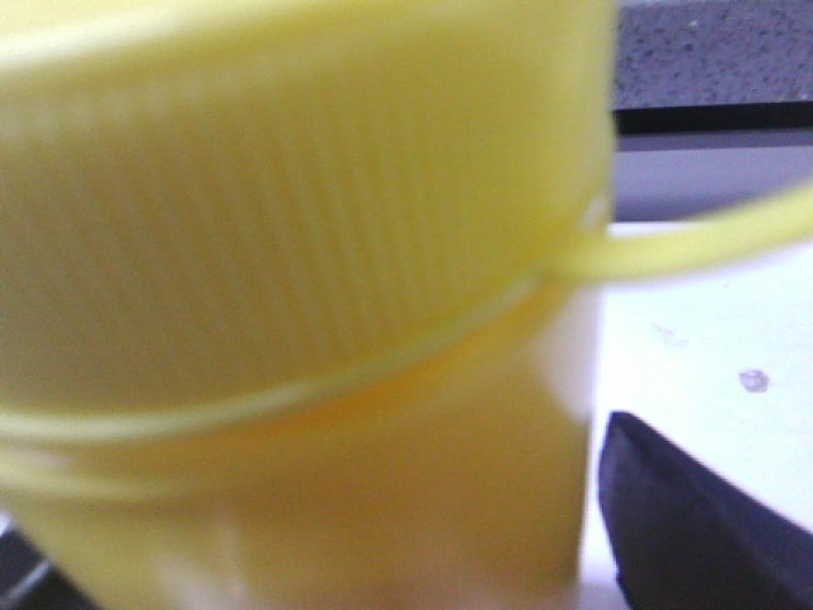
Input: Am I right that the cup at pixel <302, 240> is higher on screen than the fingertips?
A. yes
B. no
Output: A
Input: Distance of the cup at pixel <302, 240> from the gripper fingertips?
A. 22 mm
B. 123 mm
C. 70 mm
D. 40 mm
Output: C
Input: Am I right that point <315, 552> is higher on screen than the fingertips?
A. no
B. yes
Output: A
